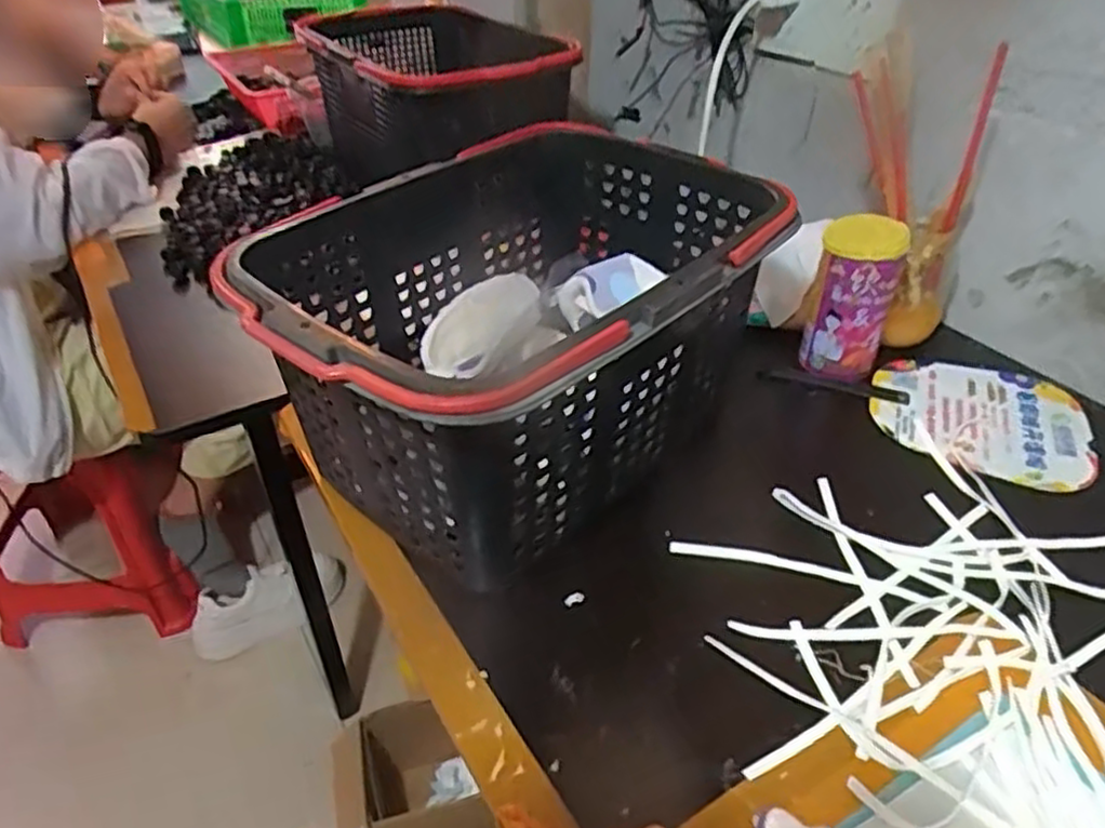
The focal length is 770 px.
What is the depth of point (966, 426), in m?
0.64
